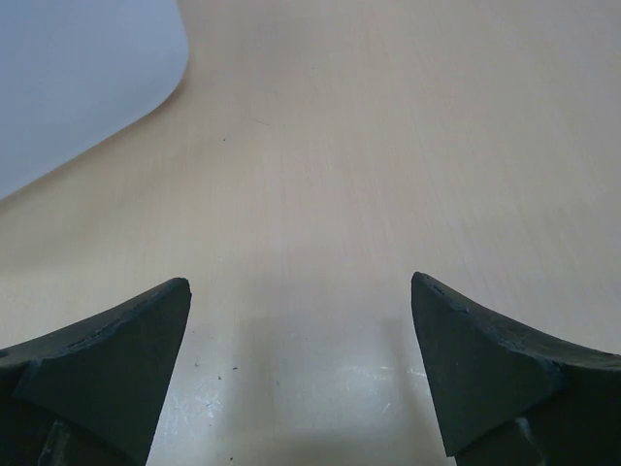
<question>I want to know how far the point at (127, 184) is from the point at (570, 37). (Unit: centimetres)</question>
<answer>32.1</answer>
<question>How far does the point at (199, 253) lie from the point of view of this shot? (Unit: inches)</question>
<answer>8.2</answer>
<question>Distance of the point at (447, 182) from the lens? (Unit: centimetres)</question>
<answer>22.1</answer>
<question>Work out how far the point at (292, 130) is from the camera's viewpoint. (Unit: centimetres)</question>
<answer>24.7</answer>
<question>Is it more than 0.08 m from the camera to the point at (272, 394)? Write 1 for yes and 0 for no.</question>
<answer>1</answer>
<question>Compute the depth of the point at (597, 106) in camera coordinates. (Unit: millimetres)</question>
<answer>241</answer>
